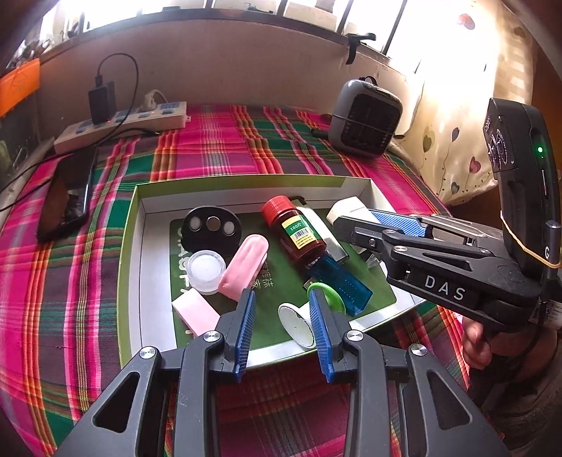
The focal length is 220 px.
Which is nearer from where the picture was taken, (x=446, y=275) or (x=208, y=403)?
(x=208, y=403)

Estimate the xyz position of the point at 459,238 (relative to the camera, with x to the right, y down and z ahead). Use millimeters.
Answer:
(133, 0, 121)

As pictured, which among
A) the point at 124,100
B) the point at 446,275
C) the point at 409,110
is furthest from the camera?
the point at 409,110

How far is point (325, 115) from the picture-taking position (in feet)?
1.47

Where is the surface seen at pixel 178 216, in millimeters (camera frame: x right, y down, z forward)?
(-92, -20, 178)

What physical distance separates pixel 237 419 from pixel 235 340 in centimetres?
7.5

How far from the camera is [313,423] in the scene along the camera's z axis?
10.3 centimetres

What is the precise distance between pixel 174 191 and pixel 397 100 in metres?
0.36

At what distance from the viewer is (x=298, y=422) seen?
103 millimetres

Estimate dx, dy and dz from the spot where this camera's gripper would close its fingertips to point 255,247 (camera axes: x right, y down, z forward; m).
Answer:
(-0.017, -0.029, 0.017)

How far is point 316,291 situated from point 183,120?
1.050 feet

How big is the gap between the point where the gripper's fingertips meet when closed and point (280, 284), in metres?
0.03

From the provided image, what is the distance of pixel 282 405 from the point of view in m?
0.11

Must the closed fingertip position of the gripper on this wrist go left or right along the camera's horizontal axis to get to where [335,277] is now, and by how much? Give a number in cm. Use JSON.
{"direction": "right", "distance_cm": 4.3}

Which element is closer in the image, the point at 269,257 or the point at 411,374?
the point at 411,374

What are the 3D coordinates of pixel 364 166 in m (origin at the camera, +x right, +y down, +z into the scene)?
(0.140, -0.120, 0.329)

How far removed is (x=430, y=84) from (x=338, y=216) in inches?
21.80

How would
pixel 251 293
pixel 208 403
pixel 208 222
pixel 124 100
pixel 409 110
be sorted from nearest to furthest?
pixel 208 403 → pixel 251 293 → pixel 208 222 → pixel 124 100 → pixel 409 110

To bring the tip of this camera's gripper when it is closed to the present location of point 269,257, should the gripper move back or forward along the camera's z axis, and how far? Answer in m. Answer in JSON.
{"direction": "forward", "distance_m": 0.044}

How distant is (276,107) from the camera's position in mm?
418

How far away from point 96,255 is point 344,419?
0.759 ft

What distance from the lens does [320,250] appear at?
0.540 ft

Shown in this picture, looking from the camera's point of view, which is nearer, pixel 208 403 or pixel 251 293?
pixel 208 403

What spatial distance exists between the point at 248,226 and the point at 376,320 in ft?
0.45

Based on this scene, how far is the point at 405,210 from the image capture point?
279mm

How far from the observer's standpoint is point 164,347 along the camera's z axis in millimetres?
111

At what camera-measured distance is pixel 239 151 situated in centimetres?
27.0
